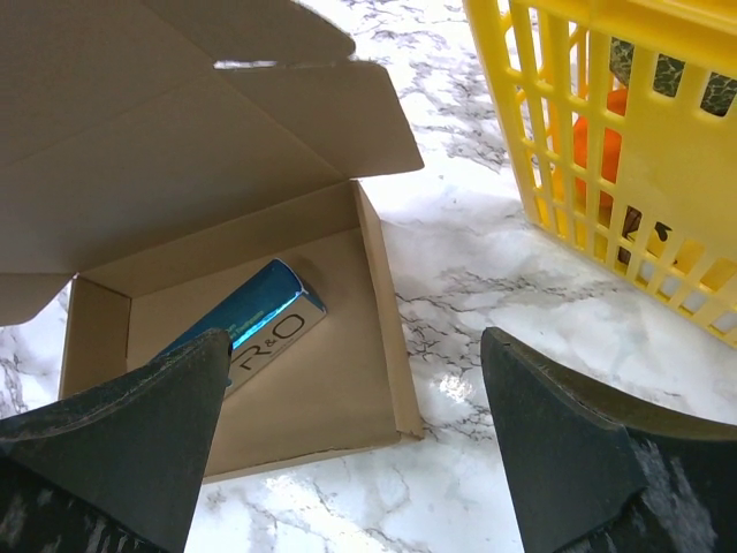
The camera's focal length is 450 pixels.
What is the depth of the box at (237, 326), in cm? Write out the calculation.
Real size ≈ 6.0 cm
Edges: (218, 303), (267, 362)
Size in the image = sqrt((267 - 218)^2 + (362 - 303)^2) = 77 px
Distance = focal length * real size / size in the image = 450 * 6.0 / 77 = 35.1 cm
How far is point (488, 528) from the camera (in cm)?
27.9
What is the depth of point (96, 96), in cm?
17.9
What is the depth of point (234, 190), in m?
0.298
